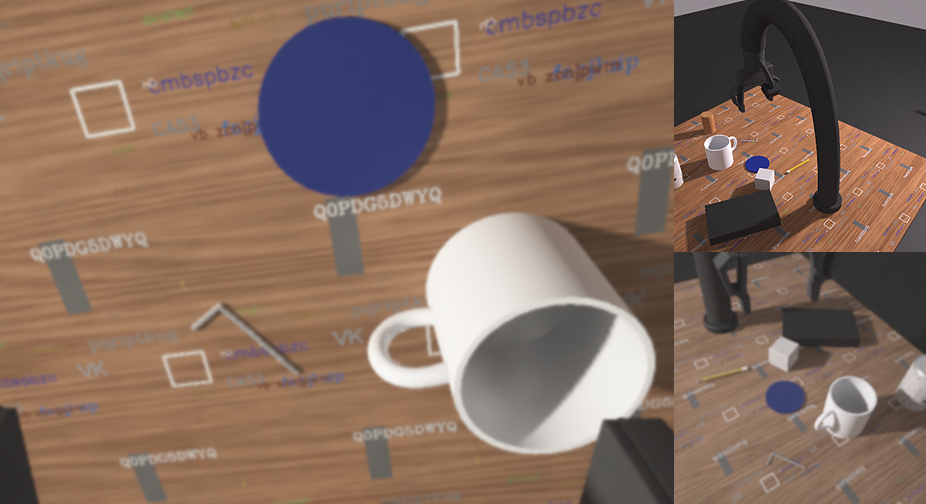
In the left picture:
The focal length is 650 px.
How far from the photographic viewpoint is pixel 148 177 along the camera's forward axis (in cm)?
34.4

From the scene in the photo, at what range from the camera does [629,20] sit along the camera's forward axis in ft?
1.040

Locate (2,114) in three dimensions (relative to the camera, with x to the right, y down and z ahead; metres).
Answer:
(-0.168, -0.069, 0.328)

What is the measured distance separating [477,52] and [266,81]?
100 mm

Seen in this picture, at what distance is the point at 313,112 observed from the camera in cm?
32.7

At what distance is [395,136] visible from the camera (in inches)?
13.13

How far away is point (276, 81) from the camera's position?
1.051 ft

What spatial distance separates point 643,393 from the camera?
299 mm

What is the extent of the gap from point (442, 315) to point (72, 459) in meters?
0.279

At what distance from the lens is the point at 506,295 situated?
290mm

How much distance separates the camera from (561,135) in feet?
1.114

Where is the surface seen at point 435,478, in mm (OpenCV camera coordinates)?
(68, 157, 443)

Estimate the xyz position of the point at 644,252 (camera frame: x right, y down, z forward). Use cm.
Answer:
(16.8, 0.1, 36.9)

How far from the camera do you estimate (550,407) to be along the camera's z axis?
0.338m
